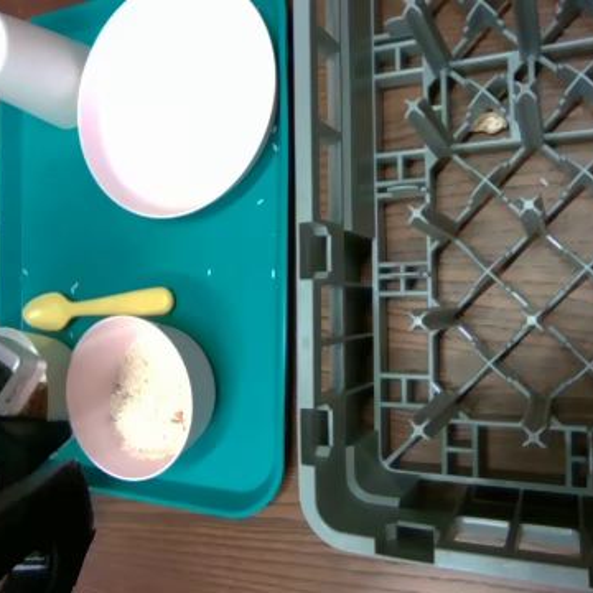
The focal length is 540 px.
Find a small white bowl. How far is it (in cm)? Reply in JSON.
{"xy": [101, 351], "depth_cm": 40.8}
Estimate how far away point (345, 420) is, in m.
0.304
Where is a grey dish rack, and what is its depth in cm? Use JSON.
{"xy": [364, 178], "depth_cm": 33.4}
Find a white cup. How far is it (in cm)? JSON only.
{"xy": [20, 60], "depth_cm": 39.5}
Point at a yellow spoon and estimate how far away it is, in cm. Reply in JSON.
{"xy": [48, 312], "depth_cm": 45.7}
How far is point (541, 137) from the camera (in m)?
0.302
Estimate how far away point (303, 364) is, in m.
0.271
